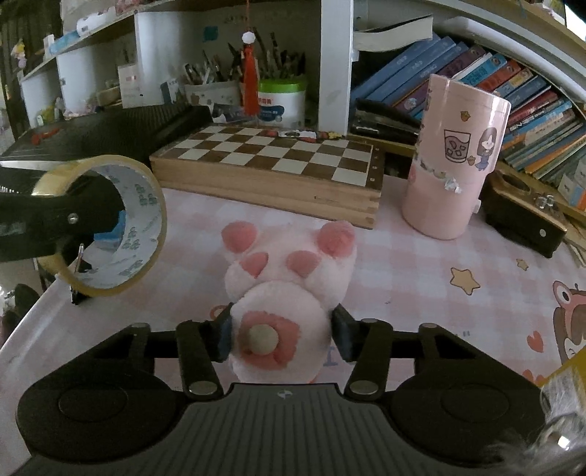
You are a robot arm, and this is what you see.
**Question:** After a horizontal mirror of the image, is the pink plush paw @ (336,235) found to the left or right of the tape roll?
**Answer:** Left

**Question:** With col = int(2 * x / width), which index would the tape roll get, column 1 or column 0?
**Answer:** Column 0

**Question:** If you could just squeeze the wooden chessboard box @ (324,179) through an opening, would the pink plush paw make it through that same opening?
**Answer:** Yes

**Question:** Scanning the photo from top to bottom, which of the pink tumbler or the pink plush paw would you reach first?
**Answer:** The pink tumbler

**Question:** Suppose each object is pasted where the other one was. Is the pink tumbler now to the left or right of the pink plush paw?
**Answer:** Left

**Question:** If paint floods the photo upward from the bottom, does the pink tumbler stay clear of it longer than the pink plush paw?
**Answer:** Yes

